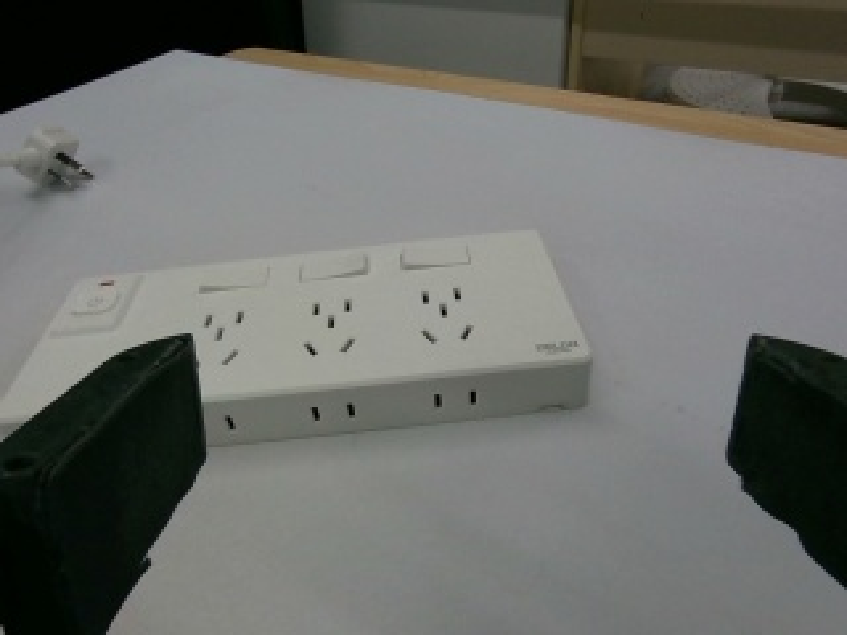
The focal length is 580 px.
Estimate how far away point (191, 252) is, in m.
0.317
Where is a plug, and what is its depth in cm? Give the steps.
Pixel: (48, 165)
Opposite edges: (52, 185), (58, 127)
Span in pixels = sqrt((58 - 52)**2 + (185 - 127)**2) = 58 px
Actual span ~ 4.0 cm
Distance = focal length * actual span / span in pixels = 580 * 4.0 / 58 = 40.0 cm
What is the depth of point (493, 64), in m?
1.497
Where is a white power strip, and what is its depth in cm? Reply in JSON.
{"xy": [387, 337], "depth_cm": 21.3}
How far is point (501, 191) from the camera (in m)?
0.337
